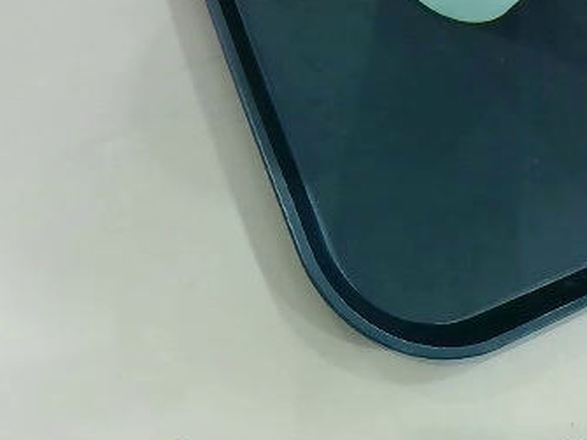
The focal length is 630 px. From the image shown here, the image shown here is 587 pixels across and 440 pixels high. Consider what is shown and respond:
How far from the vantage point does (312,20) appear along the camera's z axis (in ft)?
0.873

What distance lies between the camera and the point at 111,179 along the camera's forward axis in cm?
23.9

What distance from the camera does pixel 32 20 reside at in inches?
9.84

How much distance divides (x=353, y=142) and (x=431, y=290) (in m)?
0.067

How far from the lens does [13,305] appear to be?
221 millimetres

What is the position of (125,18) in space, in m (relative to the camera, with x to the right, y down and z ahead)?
(-0.073, -0.086, 0.257)

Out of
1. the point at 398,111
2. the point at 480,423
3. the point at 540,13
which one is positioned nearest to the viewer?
the point at 480,423

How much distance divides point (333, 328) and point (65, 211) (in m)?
0.112

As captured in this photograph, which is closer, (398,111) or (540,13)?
(398,111)

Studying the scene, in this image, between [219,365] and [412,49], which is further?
[412,49]

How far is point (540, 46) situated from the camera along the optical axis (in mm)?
284

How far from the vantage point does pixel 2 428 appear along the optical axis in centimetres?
20.9

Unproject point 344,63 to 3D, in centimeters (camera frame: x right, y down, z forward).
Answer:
(2.0, -6.6, 26.3)

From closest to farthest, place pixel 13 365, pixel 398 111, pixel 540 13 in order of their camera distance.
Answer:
pixel 13 365
pixel 398 111
pixel 540 13

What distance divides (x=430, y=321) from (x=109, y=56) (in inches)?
6.66

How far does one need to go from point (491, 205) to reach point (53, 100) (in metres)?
0.186

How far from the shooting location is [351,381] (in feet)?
0.765

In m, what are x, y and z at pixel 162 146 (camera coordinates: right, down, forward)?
(-0.052, -0.029, 0.245)

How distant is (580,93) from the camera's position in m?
0.281

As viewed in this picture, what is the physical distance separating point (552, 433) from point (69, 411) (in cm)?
19.4

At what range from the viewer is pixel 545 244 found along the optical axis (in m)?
0.256

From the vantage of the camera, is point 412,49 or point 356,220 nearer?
point 356,220

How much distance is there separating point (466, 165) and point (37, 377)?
7.52 inches
